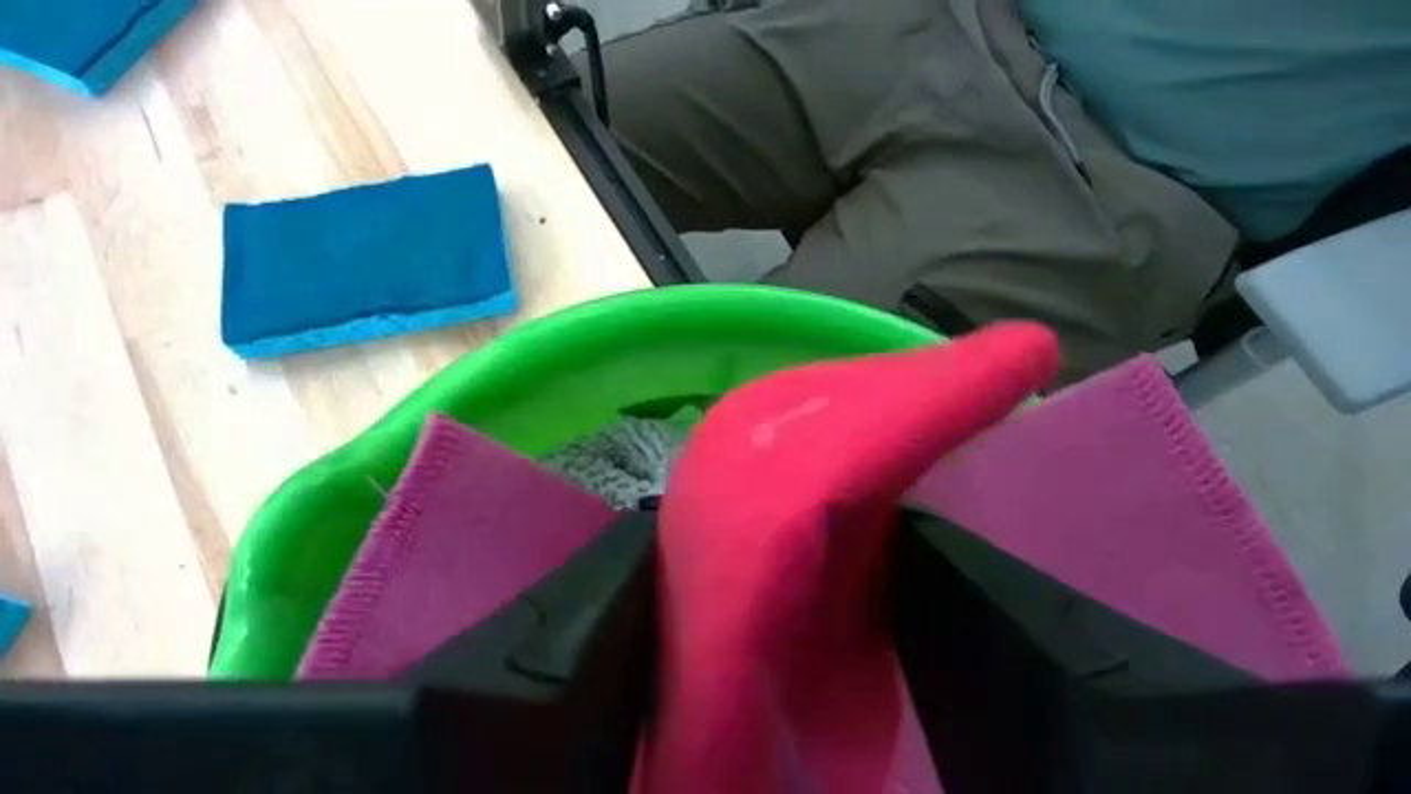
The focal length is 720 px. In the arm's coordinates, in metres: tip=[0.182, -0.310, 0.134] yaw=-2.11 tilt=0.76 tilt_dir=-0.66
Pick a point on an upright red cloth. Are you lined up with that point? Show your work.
Upright red cloth: pixel (805, 508)
Where the gripper would land if lowered straight down: (777, 528)
Error right in the picture ≈ -0.003 m
Error up in the picture ≈ -0.005 m, ignoring height (the point only appears above the landing spot because of the viewpoint)
Picture right, in the arm's axes = (cos(yaw), sin(yaw)) = (cos(-2.11), sin(-2.11)) = (-0.513, -0.858)
Picture up, in the arm's axes = (-sin(yaw), cos(yaw)) = (0.858, -0.513)
Move = error right · picture right + error up · picture up = -0.003 · (-0.513, -0.858) + (-0.005) · (0.858, -0.513) = (-0.003, 0.005) m
New position = tip + move = (0.182, -0.310) + (-0.003, 0.005) = (0.179, -0.305) m
Length of the move = √((-0.003)² + 0.005²) = 0.006 m
Lined up (within 0.02 m)? 0.006 < 0.02, so yes
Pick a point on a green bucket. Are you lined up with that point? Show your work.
Green bucket: pixel (728, 331)
Where the gripper would land if lowered straight down: (777, 528)
Error right in the picture ≈ -0.005 m
Error up in the picture ≈ 0.042 m
Picture right, in the arm's axes = (cos(yaw), sin(yaw)) = (cos(-2.11), sin(-2.11)) = (-0.513, -0.858)
Picture up, in the arm's axes = (-sin(yaw), cos(yaw)) = (0.858, -0.513)
Move = error right · picture right + error up · picture up = -0.005 · (-0.513, -0.858) + 0.042 · (0.858, -0.513) = (0.039, -0.017) m
New position = tip + move = (0.182, -0.310) + (0.039, -0.017) = (0.221, -0.327) m
Length of the move = √(0.039² + (-0.017)²) = 0.043 m
Lined up (within 0.02 m)? 0.043 ≥ 0.02, so no
